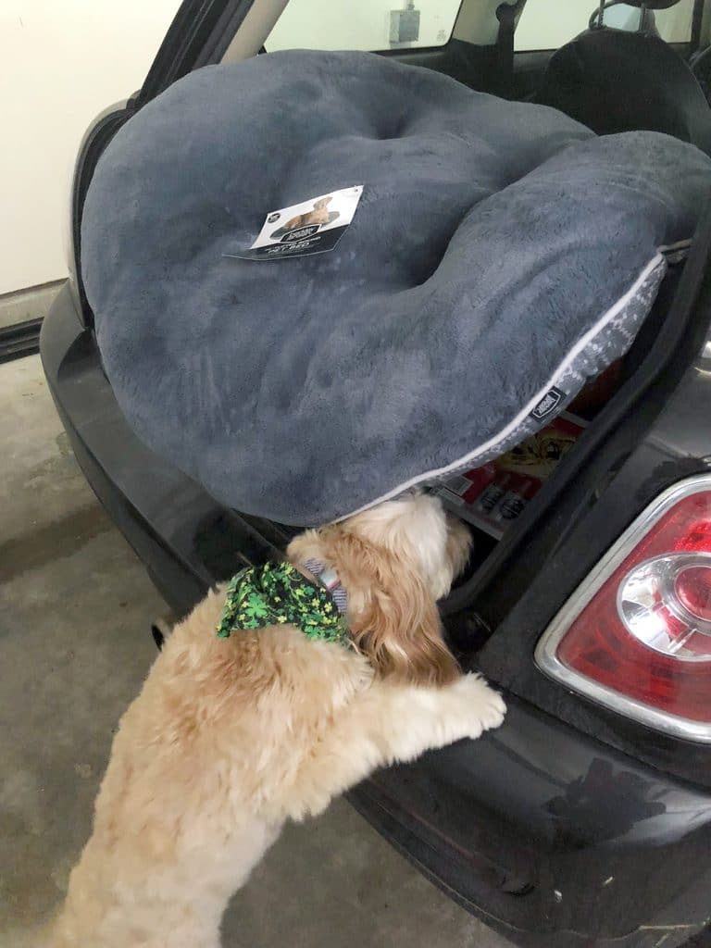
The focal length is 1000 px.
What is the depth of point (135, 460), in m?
1.65
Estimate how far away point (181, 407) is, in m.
1.30
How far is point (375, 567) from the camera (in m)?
1.29
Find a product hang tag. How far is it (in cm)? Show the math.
Position in the image: (304, 227)
Edges: (226, 255), (362, 193)
Apparent size = sqrt((362 - 226)^2 + (255 - 193)^2) = 149 px
Actual size ≈ 21.0 cm
Depth = focal length * actual size / apparent size = 1000 * 21.0 / 149 = 140.9 cm
